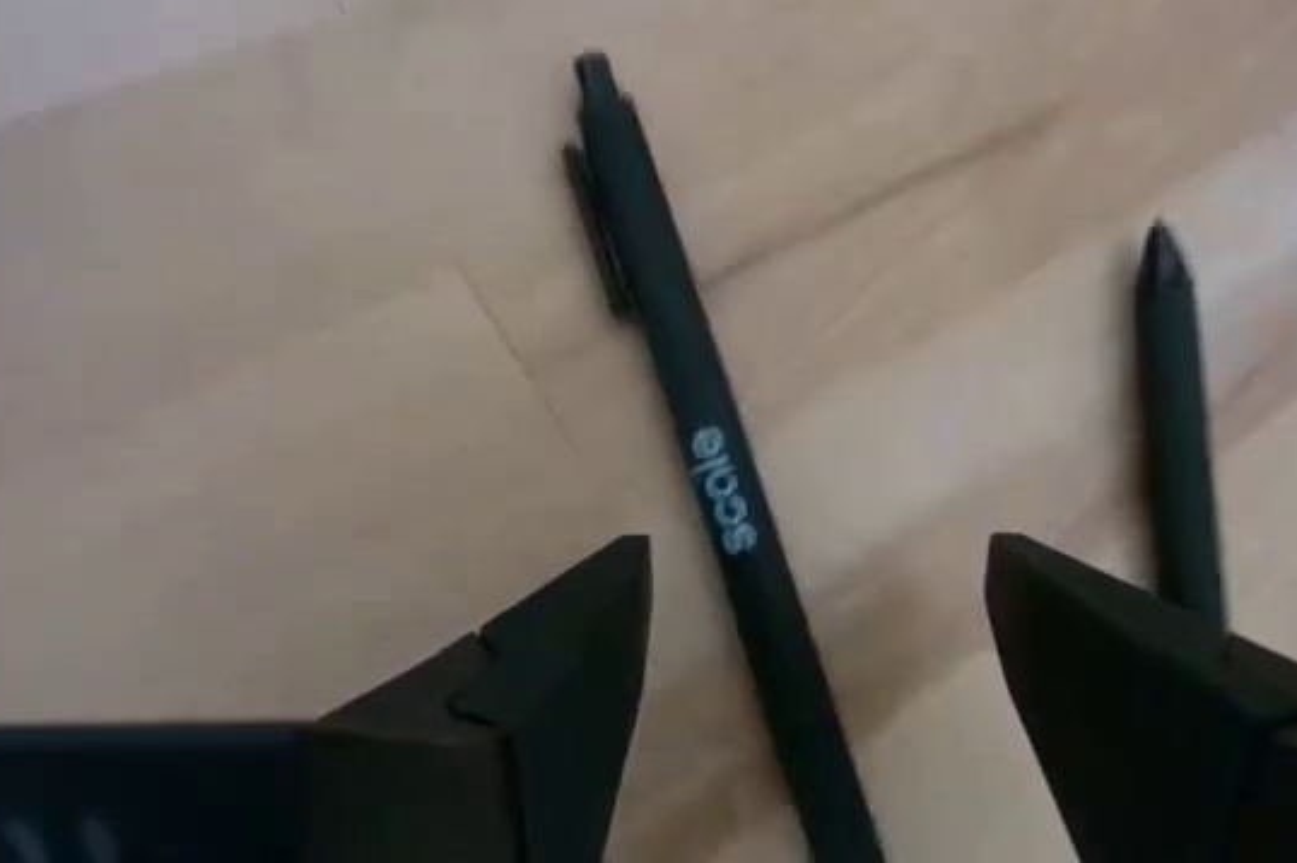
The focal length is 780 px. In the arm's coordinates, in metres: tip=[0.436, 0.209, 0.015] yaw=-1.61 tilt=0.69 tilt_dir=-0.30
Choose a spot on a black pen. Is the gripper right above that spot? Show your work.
Black pen: at (700, 454)
Where the gripper would land: (790, 576)
Error right in the image ≈ -0.015 m
Error up in the image ≈ 0.018 m
Image right, in the arm's axes = (cos(yaw), sin(yaw)) = (cos(-1.61), sin(-1.61)) = (-0.039, -0.999)
Image up, in the arm's axes = (-sin(yaw), cos(yaw)) = (0.999, -0.039)
Move = error right * image right + error up * image up = -0.015 * (-0.039, -0.999) + 0.018 * (0.999, -0.039) = (0.019, 0.014) m
Target = tip + move = (0.436, 0.209) + (0.019, 0.014) = (0.455, 0.223) m
Distance to move = sqrt(0.019^2 + 0.014^2) = 0.024 m
Lined up (within 0.02 m)? 0.024 >= 0.02, so no
